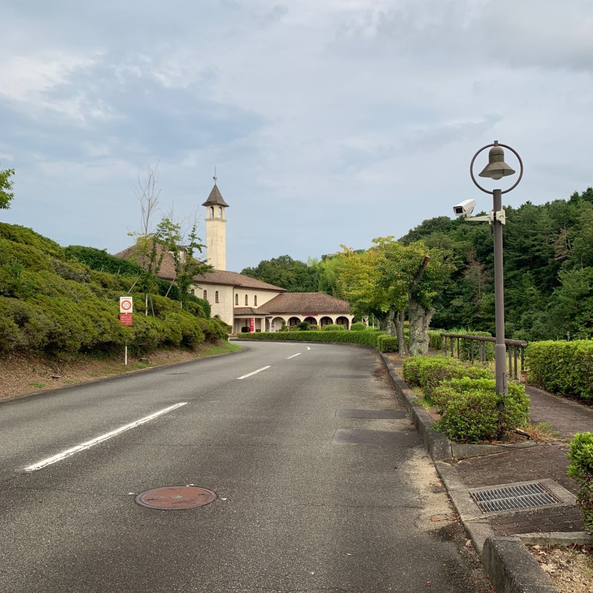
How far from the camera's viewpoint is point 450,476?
559 centimetres

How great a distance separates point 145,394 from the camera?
11992 mm

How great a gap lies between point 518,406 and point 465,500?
1987 millimetres

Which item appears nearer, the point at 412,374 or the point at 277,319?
the point at 412,374

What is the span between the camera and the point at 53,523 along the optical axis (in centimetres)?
427

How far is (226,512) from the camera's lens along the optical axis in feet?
15.1

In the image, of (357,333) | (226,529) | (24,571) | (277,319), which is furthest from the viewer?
(277,319)

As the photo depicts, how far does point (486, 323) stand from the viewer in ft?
218

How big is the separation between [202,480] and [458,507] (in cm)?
250

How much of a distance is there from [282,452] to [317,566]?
316 cm

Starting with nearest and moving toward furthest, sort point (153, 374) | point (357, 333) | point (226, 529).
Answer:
point (226, 529) < point (153, 374) < point (357, 333)

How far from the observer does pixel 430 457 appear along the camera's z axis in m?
6.55

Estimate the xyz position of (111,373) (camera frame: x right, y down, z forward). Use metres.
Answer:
(-5.80, 2.41, 17.00)

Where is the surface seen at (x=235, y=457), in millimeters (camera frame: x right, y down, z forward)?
(-732, 1926, 6496)

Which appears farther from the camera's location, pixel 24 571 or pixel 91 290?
pixel 91 290

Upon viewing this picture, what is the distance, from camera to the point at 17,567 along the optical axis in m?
3.51

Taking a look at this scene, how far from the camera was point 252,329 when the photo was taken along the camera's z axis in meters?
75.4

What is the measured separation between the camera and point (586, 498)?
3494mm

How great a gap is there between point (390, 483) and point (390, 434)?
8.19 ft

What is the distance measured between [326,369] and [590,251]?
50050 millimetres

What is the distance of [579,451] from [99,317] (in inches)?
639

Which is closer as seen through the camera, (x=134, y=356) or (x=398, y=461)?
(x=398, y=461)

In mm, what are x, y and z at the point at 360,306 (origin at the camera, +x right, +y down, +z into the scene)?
(3956, 626, 33500)
